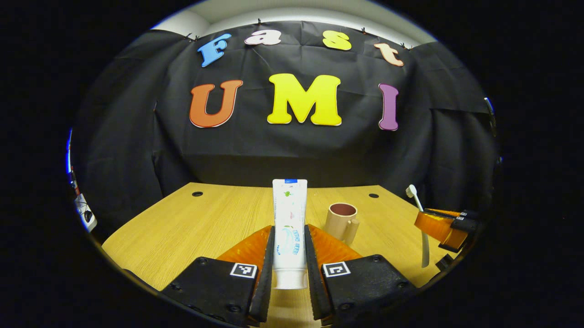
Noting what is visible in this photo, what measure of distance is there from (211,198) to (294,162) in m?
0.403

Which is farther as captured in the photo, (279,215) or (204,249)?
(204,249)

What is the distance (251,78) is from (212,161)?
0.493 metres

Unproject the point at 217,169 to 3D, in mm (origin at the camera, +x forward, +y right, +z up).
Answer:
(644, -345, -12)

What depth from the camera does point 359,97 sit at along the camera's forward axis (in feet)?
1.939

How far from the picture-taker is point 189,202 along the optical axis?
460 mm

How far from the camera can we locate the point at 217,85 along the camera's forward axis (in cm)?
55.1

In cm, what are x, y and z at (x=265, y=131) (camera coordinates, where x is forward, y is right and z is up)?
(62.3, -10.4, 18.2)

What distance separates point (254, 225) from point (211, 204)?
0.213 m

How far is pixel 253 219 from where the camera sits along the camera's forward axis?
0.411m

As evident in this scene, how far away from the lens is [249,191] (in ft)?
2.013

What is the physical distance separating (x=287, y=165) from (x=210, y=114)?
0.468 meters

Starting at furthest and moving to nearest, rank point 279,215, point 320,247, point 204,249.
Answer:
point 204,249 > point 279,215 > point 320,247

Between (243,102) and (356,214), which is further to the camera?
(243,102)

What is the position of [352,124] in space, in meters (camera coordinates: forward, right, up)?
(0.622, 0.304, 0.233)

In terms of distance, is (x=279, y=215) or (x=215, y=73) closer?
(x=279, y=215)

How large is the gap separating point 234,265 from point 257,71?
2.561 feet

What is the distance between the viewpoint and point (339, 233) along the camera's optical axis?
0.984 feet

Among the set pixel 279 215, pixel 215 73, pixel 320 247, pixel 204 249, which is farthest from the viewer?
pixel 215 73

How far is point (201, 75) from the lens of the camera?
1.714ft

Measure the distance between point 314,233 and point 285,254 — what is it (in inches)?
1.49

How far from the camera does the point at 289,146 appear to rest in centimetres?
64.0

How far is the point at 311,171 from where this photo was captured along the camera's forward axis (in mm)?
673
